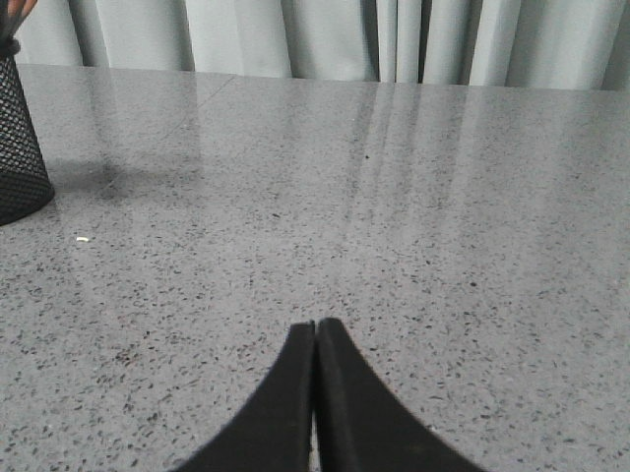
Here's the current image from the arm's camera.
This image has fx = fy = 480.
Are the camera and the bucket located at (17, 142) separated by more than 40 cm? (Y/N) N
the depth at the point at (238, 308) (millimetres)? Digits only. 232
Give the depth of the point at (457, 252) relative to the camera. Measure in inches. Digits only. 10.9
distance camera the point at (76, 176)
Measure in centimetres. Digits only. 35.7
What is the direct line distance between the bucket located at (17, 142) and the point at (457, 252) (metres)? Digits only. 0.268
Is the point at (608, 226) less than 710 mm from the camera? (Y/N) Y
